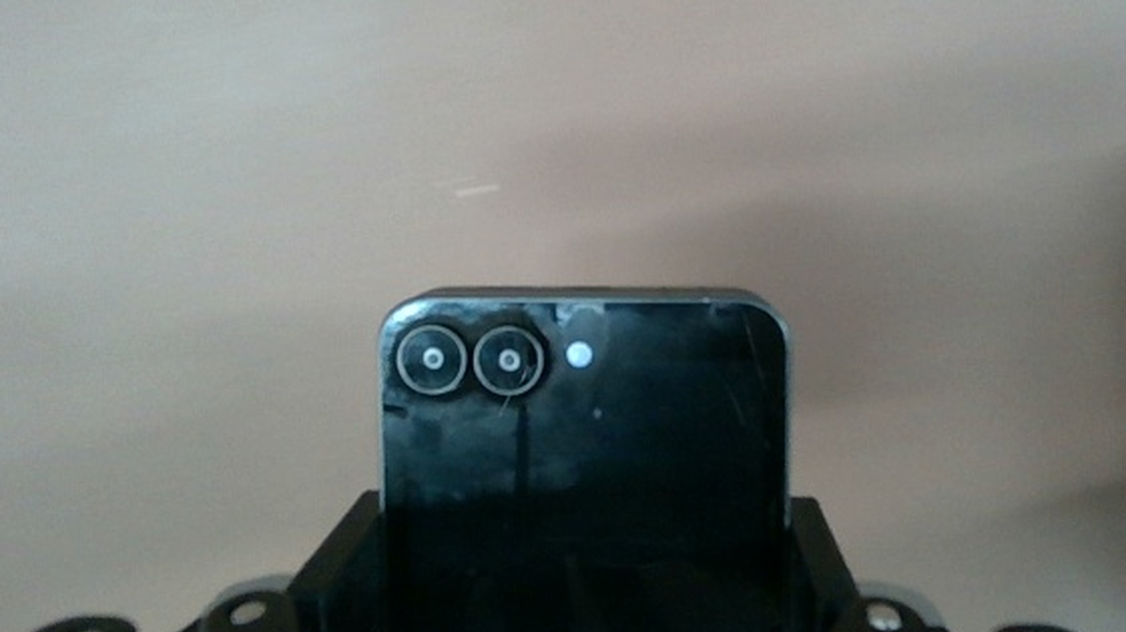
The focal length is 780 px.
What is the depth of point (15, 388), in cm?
30.1
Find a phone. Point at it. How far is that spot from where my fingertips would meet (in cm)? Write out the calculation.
Where the fingertips would meet: at (595, 526), depth ≈ 16.4 cm
Phone: at (587, 490), depth ≈ 14.2 cm
Ahead = object depth − fingertip depth = 14.2 − 16.4 = -2.2 cm
Right of the fingertips ≈ 0.0 cm
Down from the fingertips ≈ -1.5 cm
Total distance = √(ahead² + right² + down²) = √((-2.2)² + 0.0² + (-1.5)²) = 2.7 cm
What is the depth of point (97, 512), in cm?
31.3
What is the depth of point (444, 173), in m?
0.302
